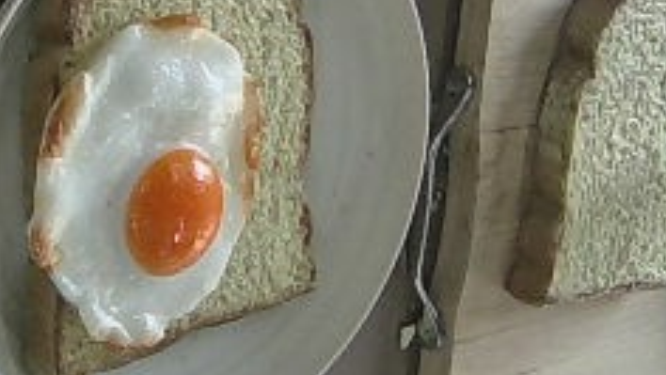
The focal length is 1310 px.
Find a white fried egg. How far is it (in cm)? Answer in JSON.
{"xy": [150, 142], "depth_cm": 39.8}
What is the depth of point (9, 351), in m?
0.399
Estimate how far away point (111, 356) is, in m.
0.410
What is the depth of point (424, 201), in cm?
52.9
